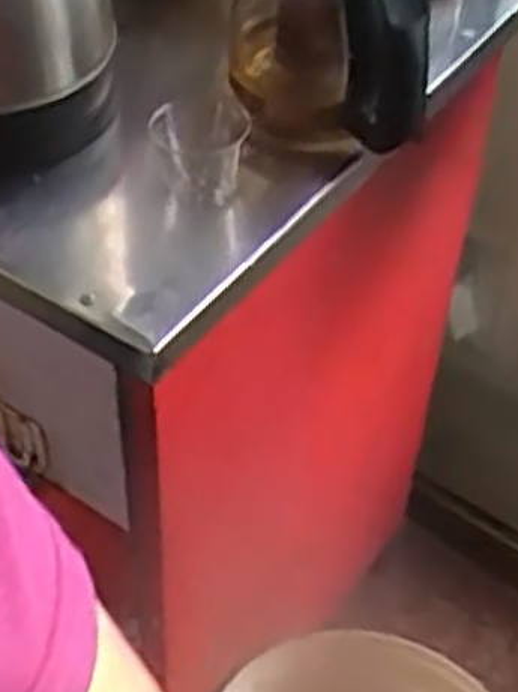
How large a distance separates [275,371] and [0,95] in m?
0.26

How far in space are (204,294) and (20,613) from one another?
0.31 m

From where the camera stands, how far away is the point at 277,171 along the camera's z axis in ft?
2.40

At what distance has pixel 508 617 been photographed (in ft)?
4.32

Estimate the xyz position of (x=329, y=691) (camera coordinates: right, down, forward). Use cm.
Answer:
(6.3, 31.4, 104.4)

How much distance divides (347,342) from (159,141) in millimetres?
262

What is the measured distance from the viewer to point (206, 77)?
2.796ft

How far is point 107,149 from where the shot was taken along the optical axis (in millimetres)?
718

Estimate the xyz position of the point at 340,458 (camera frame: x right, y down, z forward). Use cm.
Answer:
(6.7, 9.4, 96.2)

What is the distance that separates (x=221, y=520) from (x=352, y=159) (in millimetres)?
303

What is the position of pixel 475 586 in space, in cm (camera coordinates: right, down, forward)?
(24.7, 27.7, 134.2)

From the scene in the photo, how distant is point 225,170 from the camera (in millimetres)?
635

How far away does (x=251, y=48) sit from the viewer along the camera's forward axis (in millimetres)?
716

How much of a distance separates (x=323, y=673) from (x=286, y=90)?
576 mm

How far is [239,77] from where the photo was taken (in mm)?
722

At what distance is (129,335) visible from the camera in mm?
573

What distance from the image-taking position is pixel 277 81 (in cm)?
69.8
